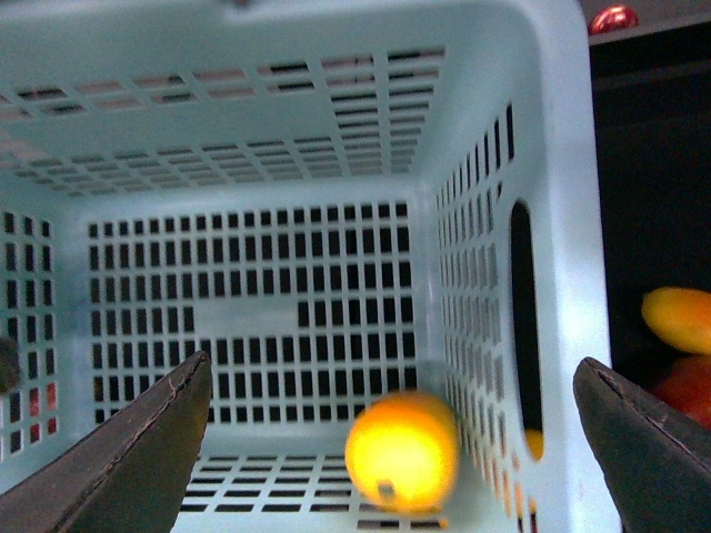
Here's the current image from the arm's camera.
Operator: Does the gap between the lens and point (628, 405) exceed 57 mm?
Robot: yes
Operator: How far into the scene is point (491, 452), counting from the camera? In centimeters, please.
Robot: about 24.3 cm
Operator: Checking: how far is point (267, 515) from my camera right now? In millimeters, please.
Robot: about 278 mm
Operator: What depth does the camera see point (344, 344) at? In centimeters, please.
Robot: about 36.5 cm
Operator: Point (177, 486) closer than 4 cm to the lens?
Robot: no
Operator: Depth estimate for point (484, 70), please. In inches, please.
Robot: about 7.5 in
